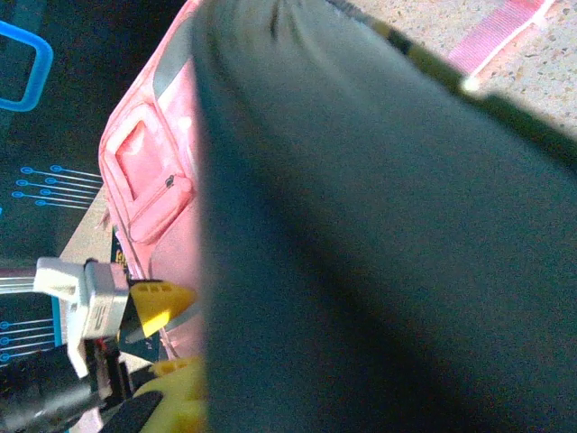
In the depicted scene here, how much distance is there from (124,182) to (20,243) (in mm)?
534

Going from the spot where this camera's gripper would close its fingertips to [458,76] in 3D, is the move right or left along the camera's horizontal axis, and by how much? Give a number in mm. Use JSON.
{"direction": "right", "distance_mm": 111}

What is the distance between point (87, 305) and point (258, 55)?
0.228 metres

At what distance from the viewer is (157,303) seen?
33.2 cm

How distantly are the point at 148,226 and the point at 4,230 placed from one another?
540mm

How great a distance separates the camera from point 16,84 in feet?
1.522

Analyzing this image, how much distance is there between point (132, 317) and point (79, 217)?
0.533 m

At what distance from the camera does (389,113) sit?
21.2 cm

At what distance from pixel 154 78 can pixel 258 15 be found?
0.492ft

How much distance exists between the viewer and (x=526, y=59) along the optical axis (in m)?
0.213

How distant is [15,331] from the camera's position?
82.0 cm

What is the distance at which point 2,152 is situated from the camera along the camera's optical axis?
546mm

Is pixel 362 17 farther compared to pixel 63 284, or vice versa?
pixel 362 17

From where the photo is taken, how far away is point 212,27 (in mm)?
325

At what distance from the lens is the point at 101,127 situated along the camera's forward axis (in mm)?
568

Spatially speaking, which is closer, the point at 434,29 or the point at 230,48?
the point at 434,29

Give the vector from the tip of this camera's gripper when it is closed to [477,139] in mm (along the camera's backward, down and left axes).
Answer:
(-98, -79, -101)

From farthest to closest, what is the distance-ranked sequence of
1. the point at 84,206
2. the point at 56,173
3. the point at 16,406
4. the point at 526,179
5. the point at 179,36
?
the point at 84,206, the point at 56,173, the point at 179,36, the point at 16,406, the point at 526,179

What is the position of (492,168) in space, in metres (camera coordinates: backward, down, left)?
(-0.179, -0.027, -0.104)

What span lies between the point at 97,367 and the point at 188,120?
23.2 centimetres

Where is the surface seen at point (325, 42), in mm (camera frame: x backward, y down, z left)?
(-265, -134, -27)

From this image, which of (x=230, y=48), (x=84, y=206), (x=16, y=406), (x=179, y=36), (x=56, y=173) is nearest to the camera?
(x=16, y=406)

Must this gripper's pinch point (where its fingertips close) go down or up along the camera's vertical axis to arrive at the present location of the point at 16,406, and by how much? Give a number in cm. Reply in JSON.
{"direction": "down", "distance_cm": 9.7}

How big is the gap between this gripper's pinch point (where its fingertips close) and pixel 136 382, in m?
0.216

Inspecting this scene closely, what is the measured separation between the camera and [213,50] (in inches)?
12.32

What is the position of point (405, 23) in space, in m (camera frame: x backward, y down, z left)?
(-0.270, -0.152, -0.089)
